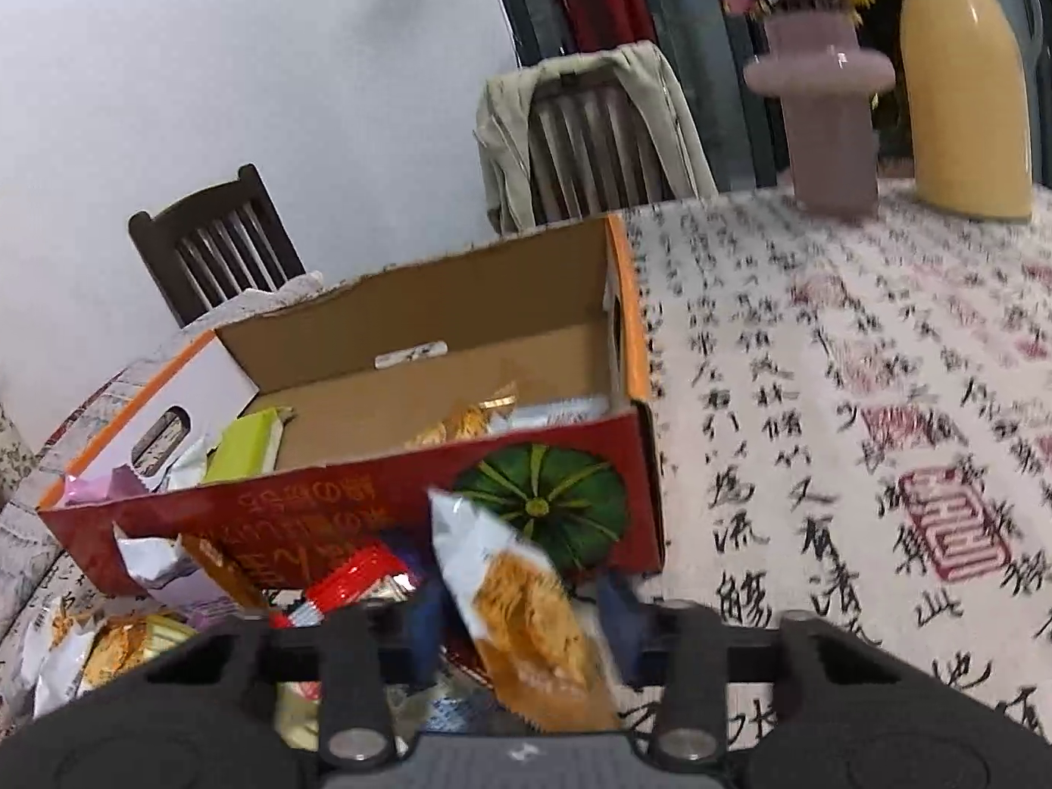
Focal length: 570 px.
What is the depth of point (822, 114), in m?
0.40
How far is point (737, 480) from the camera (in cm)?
22.1
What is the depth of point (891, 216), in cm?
42.4
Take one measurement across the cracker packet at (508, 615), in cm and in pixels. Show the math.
True size ≈ 2.3 cm
Edge pixels: (469, 633), (563, 591)
Size in pixels = √((563 - 469)² + (633 - 591)²) = 103 px
